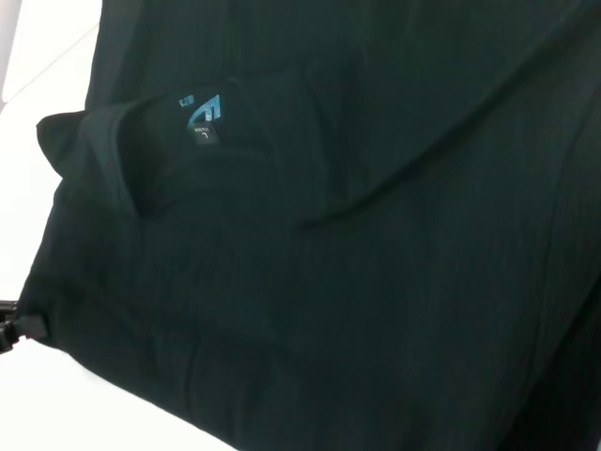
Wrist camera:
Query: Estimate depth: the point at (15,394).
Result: 49.8cm
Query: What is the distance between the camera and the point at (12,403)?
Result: 49.9cm
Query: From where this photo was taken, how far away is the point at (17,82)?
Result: 73.0cm
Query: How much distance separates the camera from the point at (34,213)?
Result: 57.0cm
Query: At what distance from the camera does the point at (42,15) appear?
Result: 71.2cm
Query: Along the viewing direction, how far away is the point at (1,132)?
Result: 73.1cm
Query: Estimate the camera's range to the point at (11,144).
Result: 68.5cm
